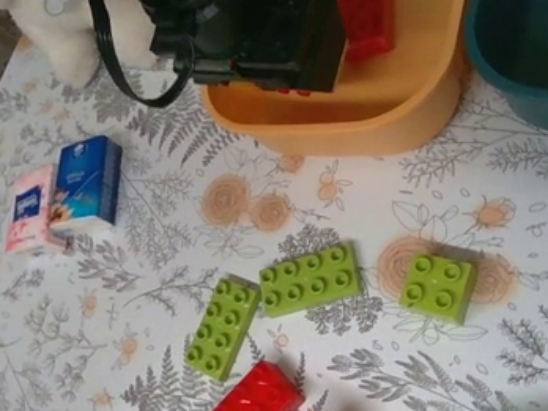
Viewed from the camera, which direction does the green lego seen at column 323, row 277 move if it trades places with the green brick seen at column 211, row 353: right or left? left
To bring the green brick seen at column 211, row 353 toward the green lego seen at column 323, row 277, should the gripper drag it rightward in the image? yes
